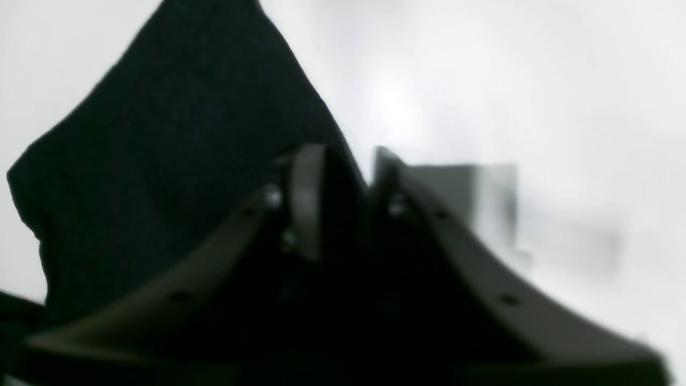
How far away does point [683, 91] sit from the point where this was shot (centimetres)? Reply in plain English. In camera coordinates, point [683, 91] has a depth of 11.9 cm.
